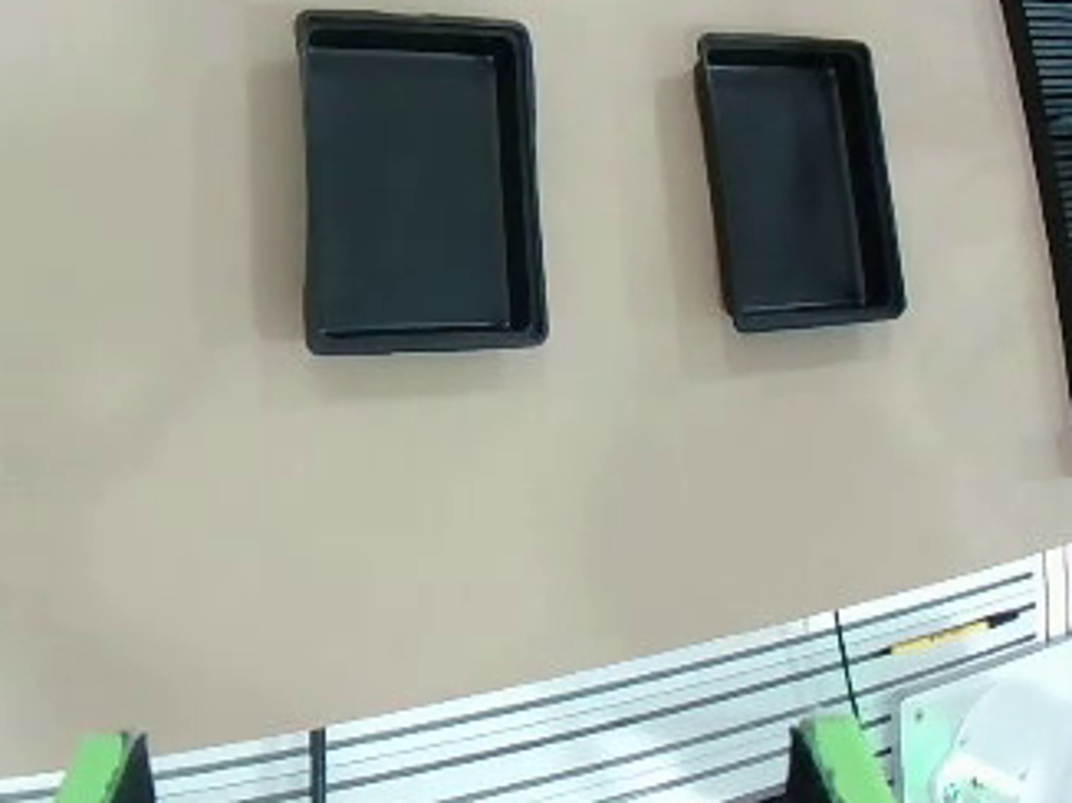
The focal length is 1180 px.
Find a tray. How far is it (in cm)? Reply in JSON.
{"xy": [415, 100], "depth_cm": 67.2}
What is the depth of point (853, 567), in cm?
77.0
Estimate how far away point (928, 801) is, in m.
0.940
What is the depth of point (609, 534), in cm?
70.9
